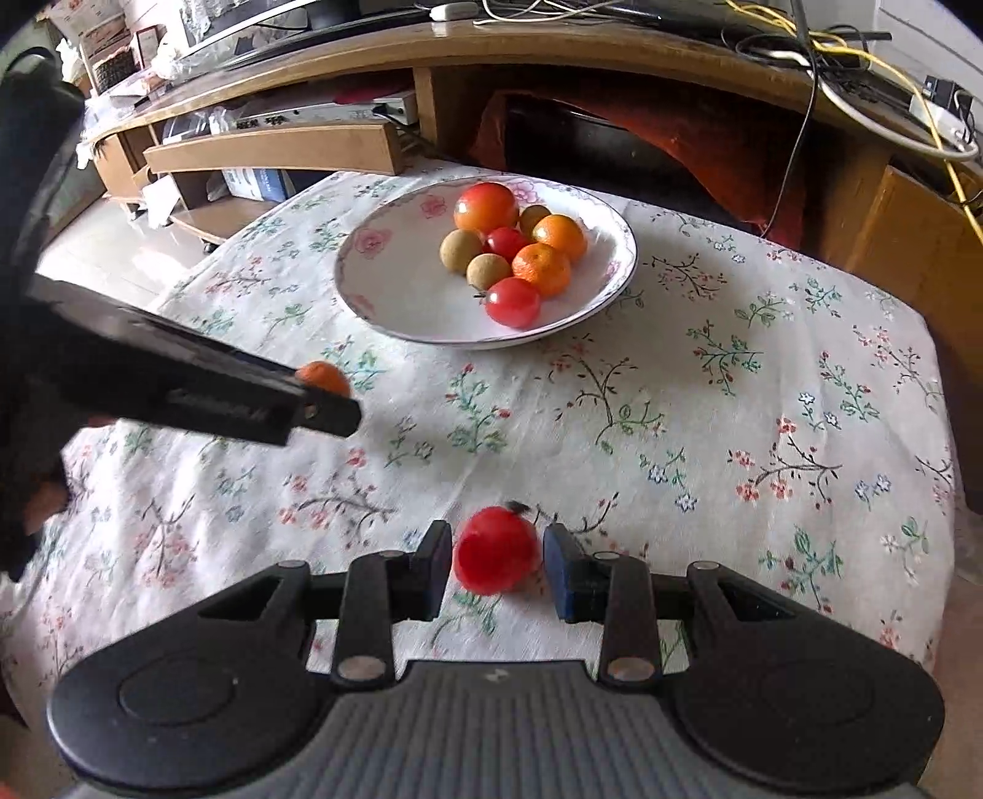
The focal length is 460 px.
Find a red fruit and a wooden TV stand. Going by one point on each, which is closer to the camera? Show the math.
Red fruit: at (496, 558), depth: about 13.3 cm
Wooden TV stand: at (553, 55), depth: about 26.6 cm
Depths: 13.3 < 26.6
Answer: red fruit
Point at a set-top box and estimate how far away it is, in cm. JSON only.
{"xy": [325, 114], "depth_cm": 41.3}
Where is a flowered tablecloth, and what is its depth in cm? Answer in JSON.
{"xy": [676, 393], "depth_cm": 22.1}
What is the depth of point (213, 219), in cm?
70.1
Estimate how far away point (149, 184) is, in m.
0.758
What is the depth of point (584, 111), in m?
0.363
